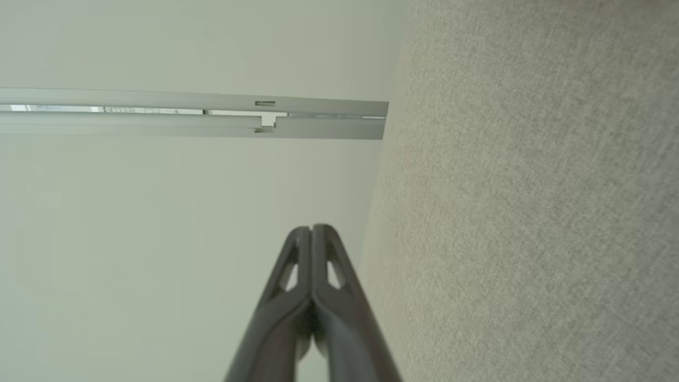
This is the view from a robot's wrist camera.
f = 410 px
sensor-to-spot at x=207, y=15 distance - 63.5cm.
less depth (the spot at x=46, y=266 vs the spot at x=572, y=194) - The spot at x=572, y=194.
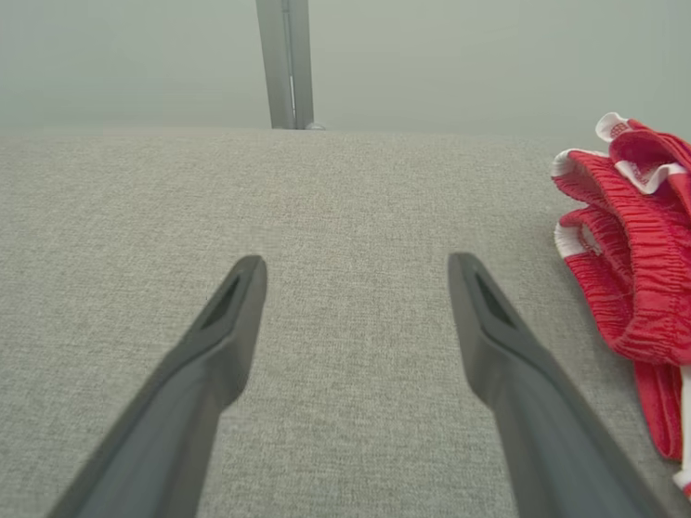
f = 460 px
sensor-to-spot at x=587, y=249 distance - 24.7cm.
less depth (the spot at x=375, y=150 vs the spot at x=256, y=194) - The spot at x=256, y=194.
